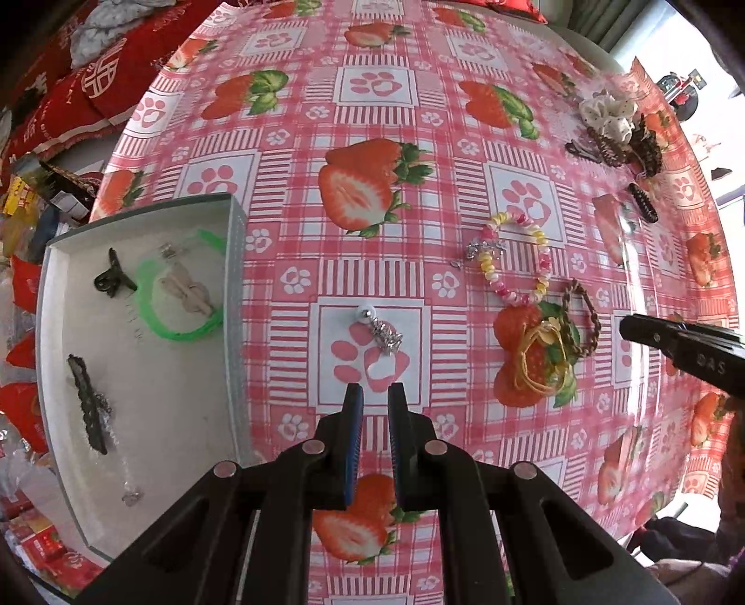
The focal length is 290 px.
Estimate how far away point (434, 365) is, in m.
0.182
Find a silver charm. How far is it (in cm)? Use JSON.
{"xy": [389, 339], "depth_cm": 18.1}
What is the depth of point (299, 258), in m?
0.183
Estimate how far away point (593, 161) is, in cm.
22.0
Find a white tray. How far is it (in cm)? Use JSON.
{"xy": [177, 398], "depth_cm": 15.7}
